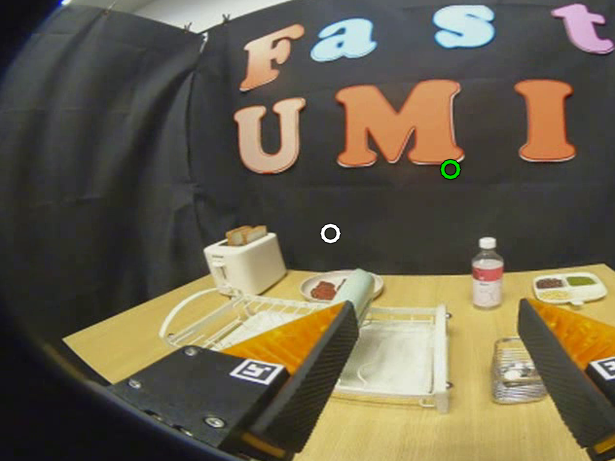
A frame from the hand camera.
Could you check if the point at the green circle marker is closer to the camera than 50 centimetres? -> no
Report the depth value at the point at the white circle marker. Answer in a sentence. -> The camera depth at the point at the white circle marker is 95.8 centimetres.
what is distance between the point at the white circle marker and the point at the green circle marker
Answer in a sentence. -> As the crow flies, the point at the white circle marker to the point at the green circle marker is 41.1 centimetres.
